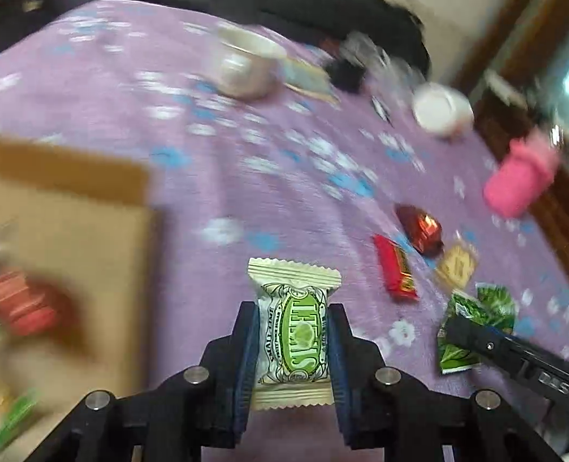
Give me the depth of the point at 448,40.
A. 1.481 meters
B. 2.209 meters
A.
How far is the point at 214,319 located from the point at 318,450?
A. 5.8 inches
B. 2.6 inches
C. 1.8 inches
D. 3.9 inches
D.
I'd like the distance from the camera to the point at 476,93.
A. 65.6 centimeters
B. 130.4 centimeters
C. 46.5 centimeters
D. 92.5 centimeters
B.
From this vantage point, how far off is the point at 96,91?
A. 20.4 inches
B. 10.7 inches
B.
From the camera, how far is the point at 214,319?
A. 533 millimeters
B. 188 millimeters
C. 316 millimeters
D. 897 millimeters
B.
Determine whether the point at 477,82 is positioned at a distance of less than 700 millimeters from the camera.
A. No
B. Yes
A.
